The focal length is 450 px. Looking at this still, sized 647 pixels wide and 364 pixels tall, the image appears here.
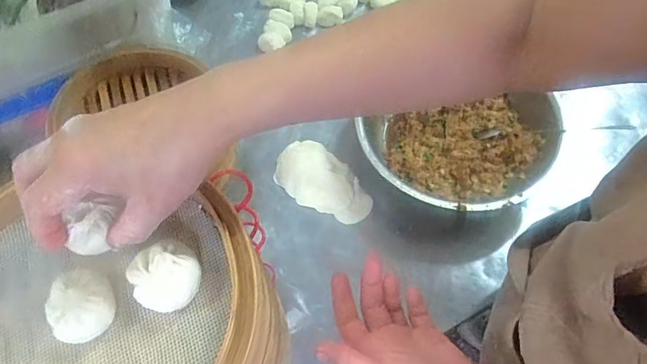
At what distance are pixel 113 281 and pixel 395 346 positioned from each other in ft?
0.690

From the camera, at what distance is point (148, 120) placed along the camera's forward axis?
0.239 meters

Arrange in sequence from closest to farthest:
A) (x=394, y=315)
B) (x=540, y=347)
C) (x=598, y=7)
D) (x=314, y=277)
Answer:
(x=598, y=7), (x=540, y=347), (x=394, y=315), (x=314, y=277)

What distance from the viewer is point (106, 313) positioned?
0.942ft

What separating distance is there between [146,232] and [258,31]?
23.98 inches

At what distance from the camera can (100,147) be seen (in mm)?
233

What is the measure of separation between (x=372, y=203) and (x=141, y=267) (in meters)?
0.402

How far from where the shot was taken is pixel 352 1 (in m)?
0.810

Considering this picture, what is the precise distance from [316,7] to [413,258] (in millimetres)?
484

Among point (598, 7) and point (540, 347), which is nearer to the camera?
point (598, 7)

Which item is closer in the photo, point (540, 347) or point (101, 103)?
point (540, 347)

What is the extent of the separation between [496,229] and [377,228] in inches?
6.39

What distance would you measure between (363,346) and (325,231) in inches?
11.04

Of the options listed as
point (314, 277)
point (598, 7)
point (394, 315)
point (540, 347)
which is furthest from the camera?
point (314, 277)

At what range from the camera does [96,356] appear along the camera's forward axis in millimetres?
289

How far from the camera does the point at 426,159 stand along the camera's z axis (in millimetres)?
627

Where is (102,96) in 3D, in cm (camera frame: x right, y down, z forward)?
(-30.1, -11.6, 60.7)

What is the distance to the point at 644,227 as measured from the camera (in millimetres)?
259

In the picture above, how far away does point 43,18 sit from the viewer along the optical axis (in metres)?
0.542

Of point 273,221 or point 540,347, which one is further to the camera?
point 273,221

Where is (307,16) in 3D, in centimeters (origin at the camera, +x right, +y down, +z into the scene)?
(-2.9, -29.5, 79.5)

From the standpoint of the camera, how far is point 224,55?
0.793 meters

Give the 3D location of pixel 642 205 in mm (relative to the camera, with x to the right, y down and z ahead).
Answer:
(192, 14, 269)
